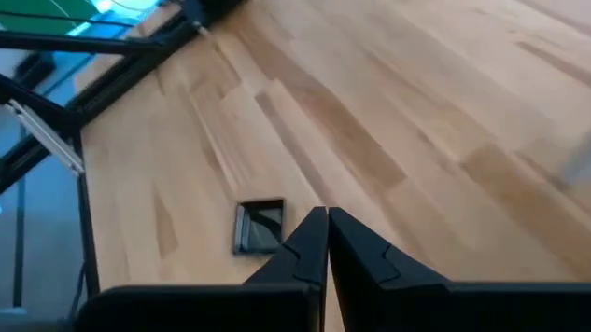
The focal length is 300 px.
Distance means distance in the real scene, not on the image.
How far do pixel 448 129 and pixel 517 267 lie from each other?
140mm

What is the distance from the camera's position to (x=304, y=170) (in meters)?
0.36

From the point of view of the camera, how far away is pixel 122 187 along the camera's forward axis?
1.552ft

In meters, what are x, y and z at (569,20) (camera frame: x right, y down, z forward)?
(0.278, -0.148, 0.299)

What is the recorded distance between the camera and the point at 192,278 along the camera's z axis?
35.9cm

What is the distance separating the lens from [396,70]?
14.18 inches

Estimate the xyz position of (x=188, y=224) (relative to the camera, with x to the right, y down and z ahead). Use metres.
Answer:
(-0.139, 0.075, 0.394)

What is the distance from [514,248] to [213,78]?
1.479ft

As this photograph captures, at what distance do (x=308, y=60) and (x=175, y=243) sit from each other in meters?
0.30

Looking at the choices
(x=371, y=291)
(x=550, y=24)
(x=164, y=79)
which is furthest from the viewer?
(x=164, y=79)

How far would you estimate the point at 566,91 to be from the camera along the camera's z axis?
27.5 centimetres

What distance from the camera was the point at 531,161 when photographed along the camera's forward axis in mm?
265

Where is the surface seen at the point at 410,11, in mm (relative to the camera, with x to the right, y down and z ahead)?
(149, -200, 385)

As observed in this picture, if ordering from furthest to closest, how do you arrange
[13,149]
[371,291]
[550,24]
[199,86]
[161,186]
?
[13,149] > [199,86] > [161,186] > [550,24] > [371,291]

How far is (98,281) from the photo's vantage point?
1.365 ft

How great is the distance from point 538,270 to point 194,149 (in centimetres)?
41.3

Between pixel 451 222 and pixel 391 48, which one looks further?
pixel 391 48

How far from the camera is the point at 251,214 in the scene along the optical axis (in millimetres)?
351

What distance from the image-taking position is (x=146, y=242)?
41.1 centimetres

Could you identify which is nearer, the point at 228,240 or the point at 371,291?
the point at 371,291

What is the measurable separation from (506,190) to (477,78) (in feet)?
0.41

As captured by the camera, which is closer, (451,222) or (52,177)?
(451,222)

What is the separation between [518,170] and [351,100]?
188mm
